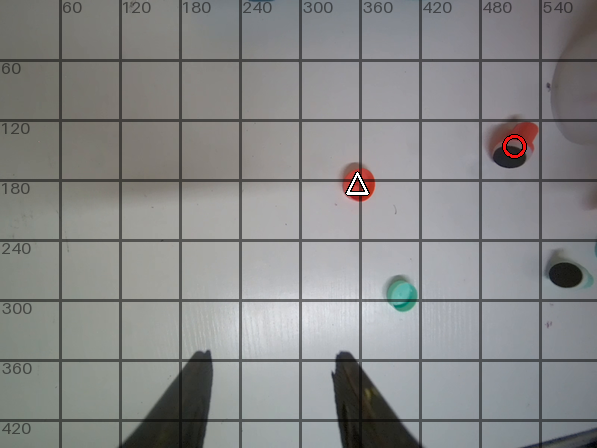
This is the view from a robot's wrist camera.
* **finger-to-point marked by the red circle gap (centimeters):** 26.3
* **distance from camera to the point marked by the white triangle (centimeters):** 21.6
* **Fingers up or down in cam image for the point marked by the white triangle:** up
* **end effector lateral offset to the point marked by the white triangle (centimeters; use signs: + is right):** +7.3
